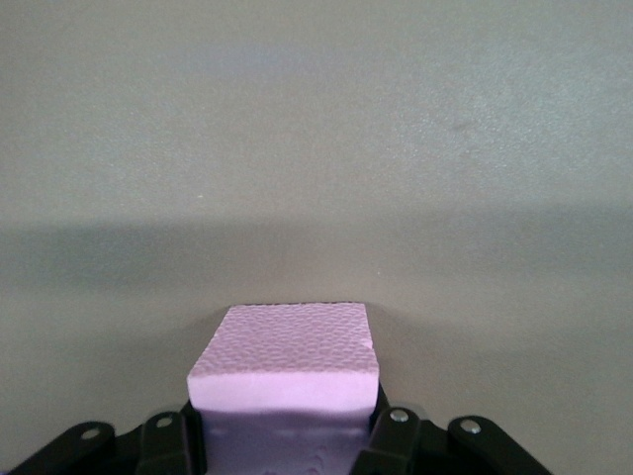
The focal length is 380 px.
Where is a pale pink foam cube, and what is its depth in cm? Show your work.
Position in the image: (287, 361)
Edge pixels: (201, 356), (378, 363)
Size in pixels = sqrt((378 - 201)^2 + (363 - 356)^2) = 177 px
Physical size ≈ 5.6 cm
Distance = focal length * physical size / size in pixels = 380 * 5.6 / 177 = 12.0 cm
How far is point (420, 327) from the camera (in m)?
0.175
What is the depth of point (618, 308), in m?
0.172
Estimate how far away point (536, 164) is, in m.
0.165
